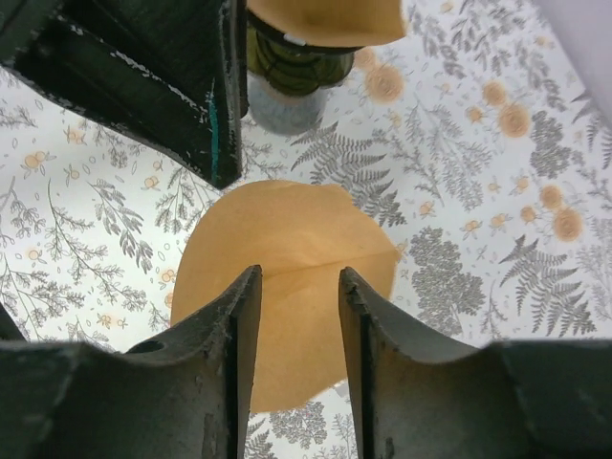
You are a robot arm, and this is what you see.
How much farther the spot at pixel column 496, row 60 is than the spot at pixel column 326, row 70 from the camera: 0.173 m.
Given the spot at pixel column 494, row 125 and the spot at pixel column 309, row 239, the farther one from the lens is the spot at pixel column 494, row 125.
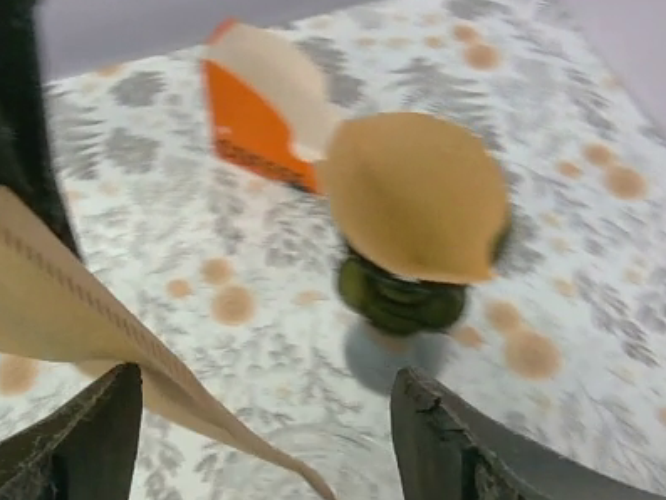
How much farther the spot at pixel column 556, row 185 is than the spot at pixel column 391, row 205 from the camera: 0.261 m.
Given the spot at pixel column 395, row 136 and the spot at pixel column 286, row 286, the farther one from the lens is the spot at pixel column 286, row 286.
